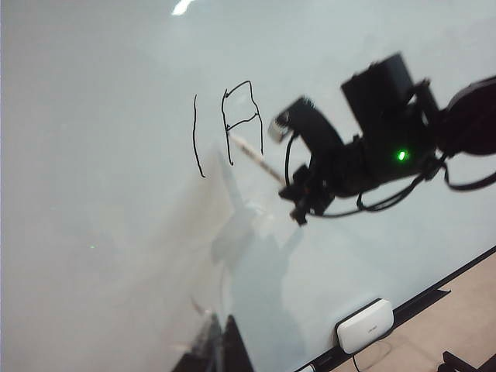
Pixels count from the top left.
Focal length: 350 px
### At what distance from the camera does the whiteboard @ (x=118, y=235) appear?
19.3 inches.

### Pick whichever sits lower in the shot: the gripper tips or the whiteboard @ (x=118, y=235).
The gripper tips.

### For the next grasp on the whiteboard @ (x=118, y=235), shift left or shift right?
Left.

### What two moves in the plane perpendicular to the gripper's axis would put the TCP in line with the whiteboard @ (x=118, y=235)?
7.2 inches left; 8.6 inches down.

